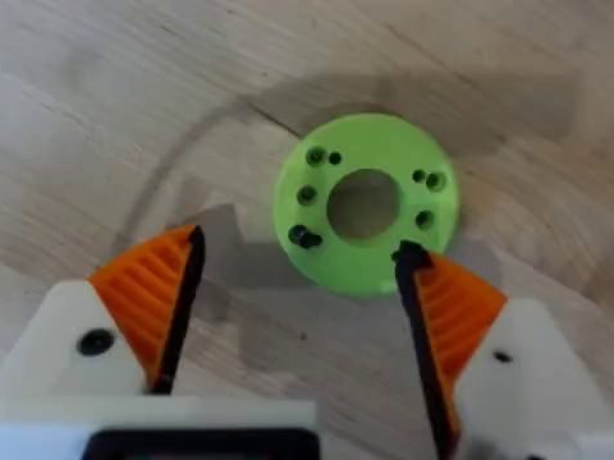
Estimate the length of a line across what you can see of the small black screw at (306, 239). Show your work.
Actual size: about 1.5 cm
Edge pixels: (290, 229), (316, 246)
Size in pixels = sqrt((316 - 290)^2 + (246 - 229)^2) = 31 px
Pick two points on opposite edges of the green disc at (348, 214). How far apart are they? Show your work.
Actual size: about 8.7 cm
Edge pixels: (292, 260), (437, 143)
Size in pixels = sqrt((437 - 292)^2 + (260 - 143)^2) = 186 px
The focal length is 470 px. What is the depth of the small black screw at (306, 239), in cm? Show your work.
Depth = focal length * actual size / size in pixels = 470 * 1.5 / 31 = 22.7 cm
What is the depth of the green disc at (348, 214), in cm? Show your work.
Depth = focal length * actual size / size in pixels = 470 * 8.7 / 186 = 22.0 cm
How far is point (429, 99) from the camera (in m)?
0.229
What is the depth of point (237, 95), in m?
0.231
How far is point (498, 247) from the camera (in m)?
0.242
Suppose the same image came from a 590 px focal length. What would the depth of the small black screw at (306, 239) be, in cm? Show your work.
Depth = focal length * actual size / size in pixels = 590 * 1.5 / 31 = 28.5 cm
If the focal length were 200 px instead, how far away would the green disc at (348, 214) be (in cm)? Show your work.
Depth = focal length * actual size / size in pixels = 200 * 8.7 / 186 = 9.4 cm
